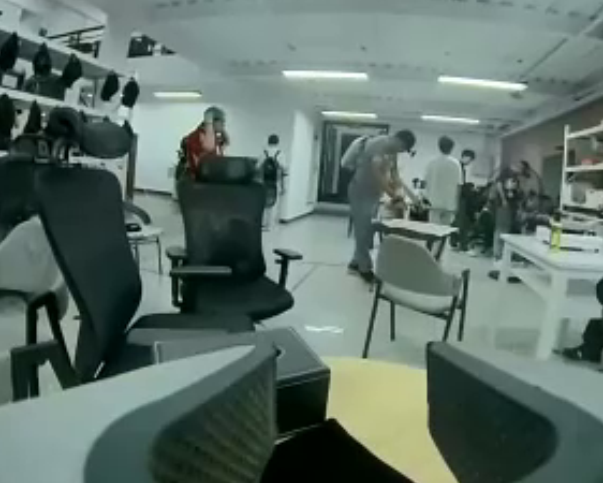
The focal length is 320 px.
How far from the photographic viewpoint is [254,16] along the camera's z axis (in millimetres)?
3043

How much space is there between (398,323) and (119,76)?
122.66 inches

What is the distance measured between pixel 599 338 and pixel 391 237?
162.9cm

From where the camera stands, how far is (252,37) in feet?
12.329

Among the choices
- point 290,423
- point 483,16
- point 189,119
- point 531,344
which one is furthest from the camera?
point 189,119

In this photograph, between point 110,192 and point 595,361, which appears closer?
point 110,192

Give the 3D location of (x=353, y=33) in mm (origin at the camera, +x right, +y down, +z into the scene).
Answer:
(566, -2462, 3307)

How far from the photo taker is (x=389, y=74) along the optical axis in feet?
13.547

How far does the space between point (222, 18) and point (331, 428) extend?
404.2 centimetres

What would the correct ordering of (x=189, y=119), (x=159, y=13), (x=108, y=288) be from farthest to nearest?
(x=189, y=119)
(x=159, y=13)
(x=108, y=288)

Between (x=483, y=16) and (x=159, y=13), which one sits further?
(x=159, y=13)

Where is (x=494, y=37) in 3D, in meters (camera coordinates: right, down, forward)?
(2.116, -2.227, 2.739)

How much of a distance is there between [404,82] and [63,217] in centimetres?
452.7

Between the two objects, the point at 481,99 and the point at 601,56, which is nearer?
the point at 601,56

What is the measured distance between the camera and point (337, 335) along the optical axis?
7.151 ft

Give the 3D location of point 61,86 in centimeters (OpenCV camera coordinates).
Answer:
(-192.1, -111.8, 209.2)

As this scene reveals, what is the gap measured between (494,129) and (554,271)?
3990mm

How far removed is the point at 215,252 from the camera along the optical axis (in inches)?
71.01

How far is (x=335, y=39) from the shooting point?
357.1 cm

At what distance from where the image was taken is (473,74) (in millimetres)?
3917

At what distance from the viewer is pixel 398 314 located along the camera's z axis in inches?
95.01

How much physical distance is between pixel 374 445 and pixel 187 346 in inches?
10.67

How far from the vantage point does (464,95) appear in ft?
13.028
